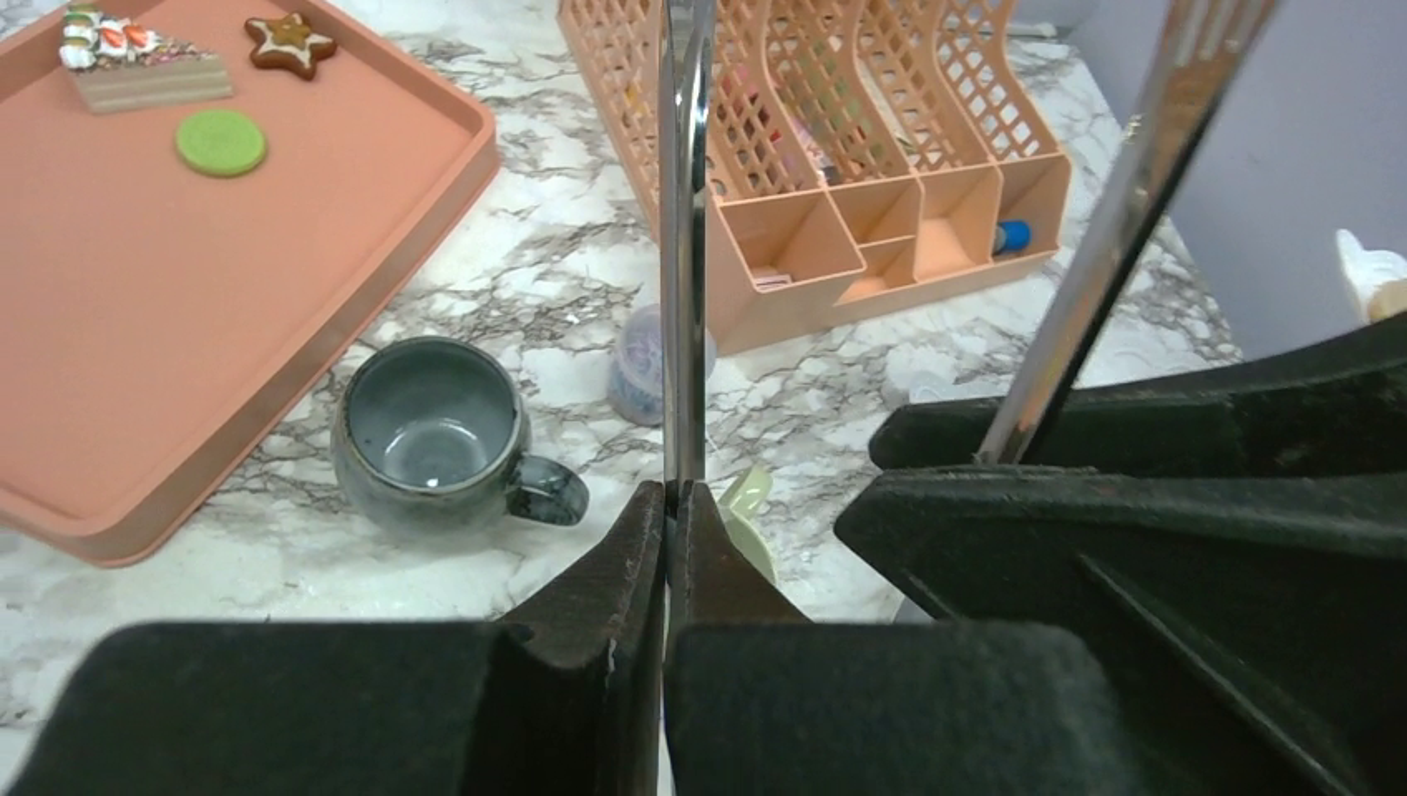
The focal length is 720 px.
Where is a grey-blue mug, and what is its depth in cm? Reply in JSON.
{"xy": [422, 490], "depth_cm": 31.7}
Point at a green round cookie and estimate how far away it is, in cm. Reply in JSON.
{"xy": [221, 148], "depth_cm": 41.4}
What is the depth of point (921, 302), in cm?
56.9
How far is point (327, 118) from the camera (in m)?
0.454
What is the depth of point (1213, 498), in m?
0.098
